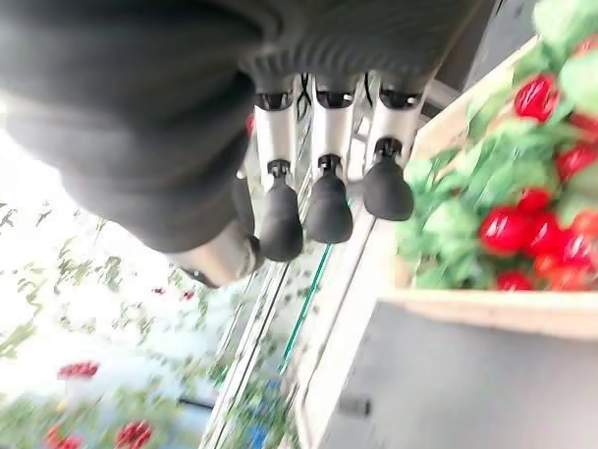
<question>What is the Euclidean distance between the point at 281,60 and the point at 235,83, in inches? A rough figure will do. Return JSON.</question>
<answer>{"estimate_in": 1}</answer>
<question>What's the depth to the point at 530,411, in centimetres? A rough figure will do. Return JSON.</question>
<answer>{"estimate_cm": 42}</answer>
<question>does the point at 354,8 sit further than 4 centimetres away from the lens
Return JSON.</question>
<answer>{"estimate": true}</answer>
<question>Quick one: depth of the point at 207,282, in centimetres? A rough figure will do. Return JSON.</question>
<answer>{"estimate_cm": 11}</answer>
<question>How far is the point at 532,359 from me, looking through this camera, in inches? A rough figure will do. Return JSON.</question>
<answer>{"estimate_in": 18}</answer>
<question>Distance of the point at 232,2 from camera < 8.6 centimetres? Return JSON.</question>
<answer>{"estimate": true}</answer>
